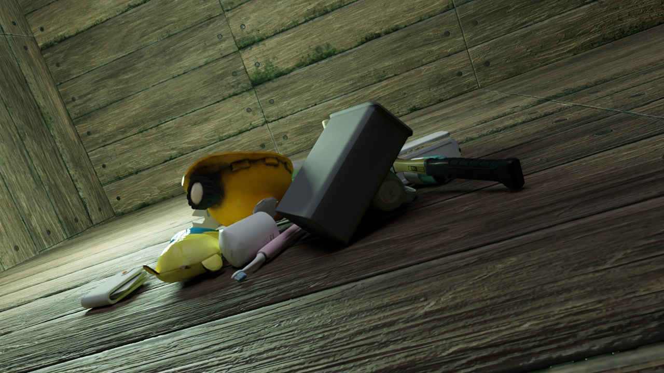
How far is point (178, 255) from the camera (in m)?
0.905
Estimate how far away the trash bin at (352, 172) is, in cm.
83.7
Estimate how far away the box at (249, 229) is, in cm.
91.0
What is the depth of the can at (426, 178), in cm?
95.5
